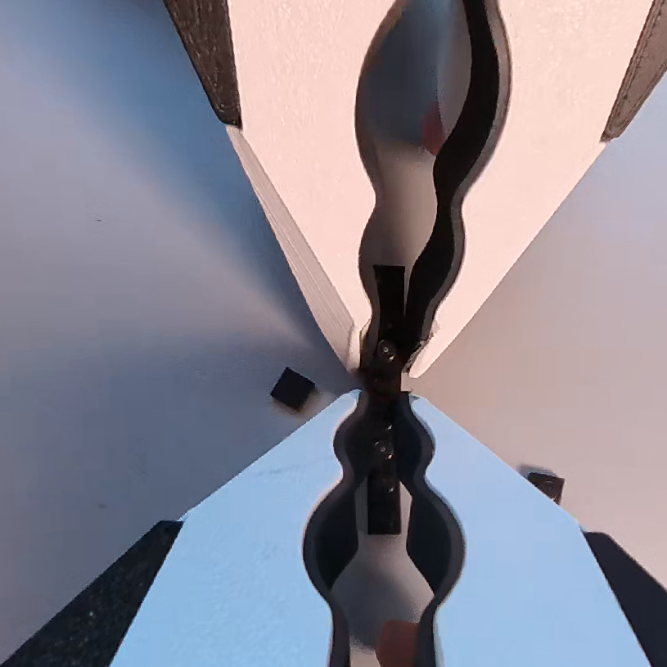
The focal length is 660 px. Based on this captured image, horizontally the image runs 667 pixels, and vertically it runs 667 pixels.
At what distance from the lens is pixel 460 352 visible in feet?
0.533

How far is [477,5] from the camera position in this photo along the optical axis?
11.1cm

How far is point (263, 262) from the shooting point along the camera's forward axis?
172 millimetres

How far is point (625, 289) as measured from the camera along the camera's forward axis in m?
0.164

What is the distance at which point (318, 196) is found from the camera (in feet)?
0.397

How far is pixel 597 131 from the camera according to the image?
117mm

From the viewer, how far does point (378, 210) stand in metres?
0.173

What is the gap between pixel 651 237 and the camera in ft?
0.547
